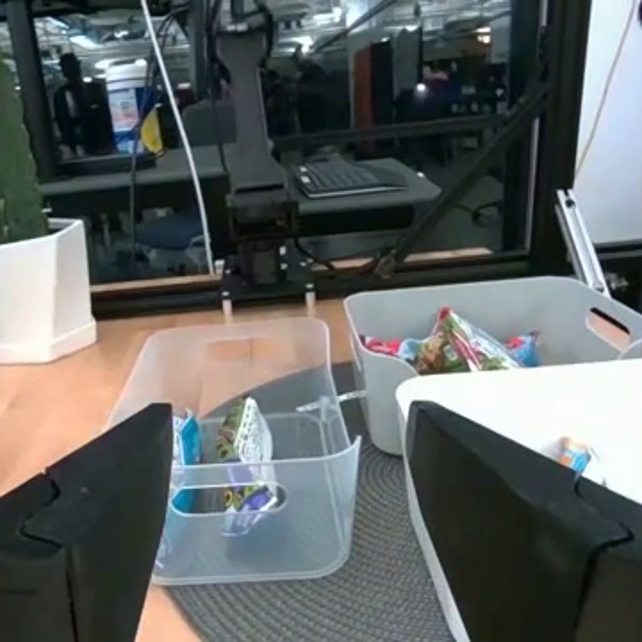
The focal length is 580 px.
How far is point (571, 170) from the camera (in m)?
0.666
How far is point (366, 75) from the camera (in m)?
2.751
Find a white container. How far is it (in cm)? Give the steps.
Pixel: (25, 277)
Endpoints: (17, 243), (35, 363)
Span in the image = sqrt((35 - 17)^2 + (363 - 243)^2) = 121 px
Actual span: about 13.6 cm
Depth = focal length * actual span / span in the image = 580 * 13.6 / 121 = 65.2 cm
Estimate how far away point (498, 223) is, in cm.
78.2
